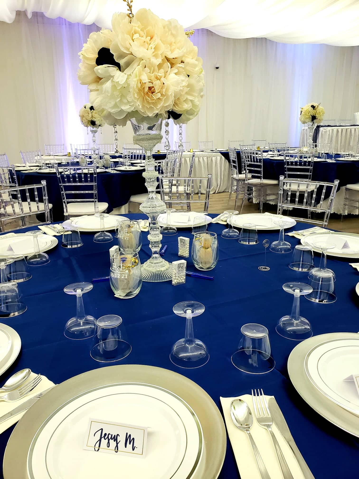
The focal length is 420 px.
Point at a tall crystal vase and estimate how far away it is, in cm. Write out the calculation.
Position in the image: (152, 201)
Endpoints: (148, 118), (158, 280)
Size in the image = √((158 - 148)² + (280 - 118)²) = 162 px
True size ≈ 46.7 cm
Depth = focal length × true size / size in the image = 420 × 46.7 / 162 = 121.1 cm
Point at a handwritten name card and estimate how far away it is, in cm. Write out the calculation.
Position in the image: (115, 438)
Endpoints: (85, 434), (146, 442)
Size in the image = √((146 - 85)² + (442 - 434)²) = 62 px
True size ≈ 9.8 cm
Depth = focal length × true size / size in the image = 420 × 9.8 / 62 = 66.4 cm
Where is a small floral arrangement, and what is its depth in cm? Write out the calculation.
Position in the image: (142, 70)
Endpoints: (81, 50), (203, 89)
Size in the image = √((203 - 81)² + (89 - 50)²) = 128 px
True size ≈ 31.8 cm
Depth = focal length × true size / size in the image = 420 × 31.8 / 128 = 104.3 cm
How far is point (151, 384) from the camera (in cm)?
74.9
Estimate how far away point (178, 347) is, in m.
0.865
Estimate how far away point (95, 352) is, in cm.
85.3
